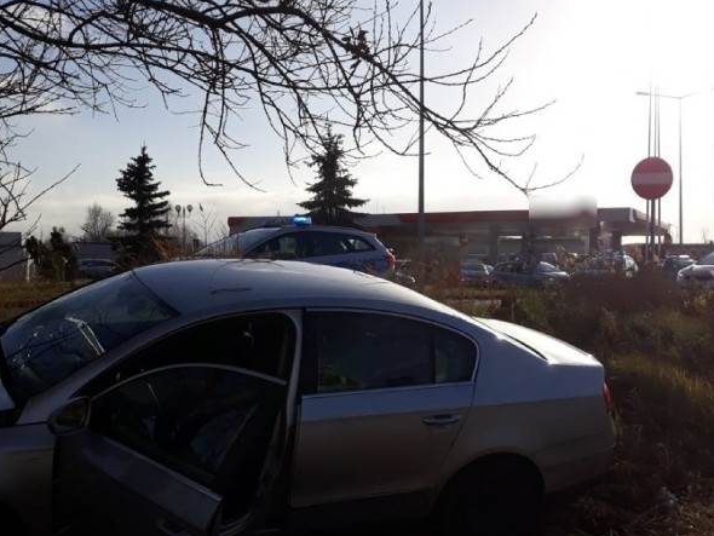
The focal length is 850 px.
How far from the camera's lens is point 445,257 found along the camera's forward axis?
43.6 feet

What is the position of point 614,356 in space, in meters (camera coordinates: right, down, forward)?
(2.57, 0.89, 8.68)

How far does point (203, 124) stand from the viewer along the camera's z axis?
4.64 meters

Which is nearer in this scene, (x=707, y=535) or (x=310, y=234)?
(x=707, y=535)

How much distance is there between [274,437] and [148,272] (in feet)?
4.20

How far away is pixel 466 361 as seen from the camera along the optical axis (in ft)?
14.1

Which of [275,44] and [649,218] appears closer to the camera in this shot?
[275,44]

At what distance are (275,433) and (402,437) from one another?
0.62m

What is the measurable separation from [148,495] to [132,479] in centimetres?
13

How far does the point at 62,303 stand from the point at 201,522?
2.26 m

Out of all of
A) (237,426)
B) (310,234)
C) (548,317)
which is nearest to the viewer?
(237,426)

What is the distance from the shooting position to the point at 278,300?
393 cm

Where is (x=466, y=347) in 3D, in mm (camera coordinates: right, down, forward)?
(552, 405, 4340)

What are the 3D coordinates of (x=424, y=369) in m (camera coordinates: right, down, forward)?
(0.33, 0.50, 4.20)

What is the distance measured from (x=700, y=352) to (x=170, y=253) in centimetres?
575

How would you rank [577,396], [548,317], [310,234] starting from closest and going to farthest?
[577,396] → [548,317] → [310,234]

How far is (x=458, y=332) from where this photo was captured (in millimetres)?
4353

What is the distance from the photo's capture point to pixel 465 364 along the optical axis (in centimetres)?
429

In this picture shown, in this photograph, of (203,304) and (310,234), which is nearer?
(203,304)

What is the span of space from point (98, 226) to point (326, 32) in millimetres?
2700

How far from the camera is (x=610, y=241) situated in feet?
166

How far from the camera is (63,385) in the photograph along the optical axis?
3.47 meters

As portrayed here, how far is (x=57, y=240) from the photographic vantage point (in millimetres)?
4488
